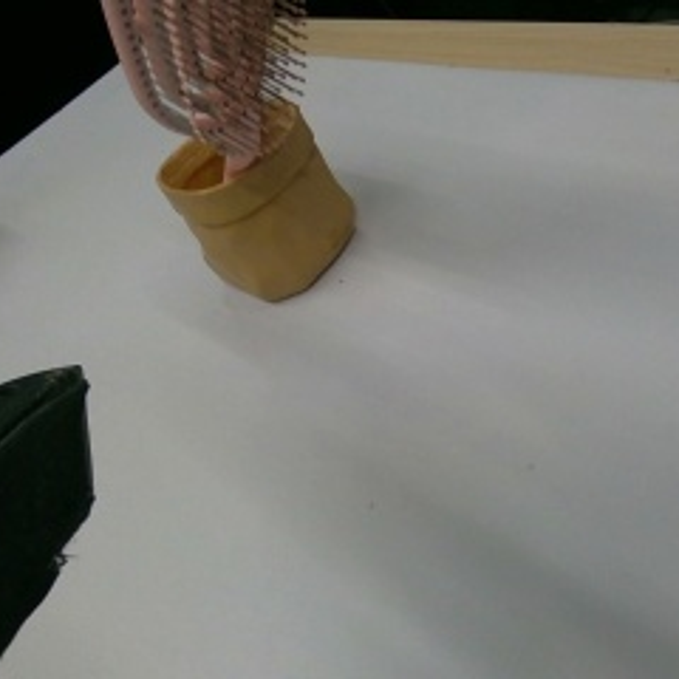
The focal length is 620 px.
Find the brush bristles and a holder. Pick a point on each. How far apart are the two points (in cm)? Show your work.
Brush bristles: pixel (216, 63), depth ≈ 21.2 cm
Holder: pixel (261, 213), depth ≈ 28.4 cm
Gap in the image plane ≈ 3.8 cm
Depth gap = 28.4 - 21.2 = 7.2 cm
Straight-line distance = √(gap in the image plane² + depth gap²) = √(3.8² + 7.2²) = 8.1 cm
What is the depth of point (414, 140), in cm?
37.6
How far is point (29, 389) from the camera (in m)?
0.08
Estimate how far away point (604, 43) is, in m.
0.39
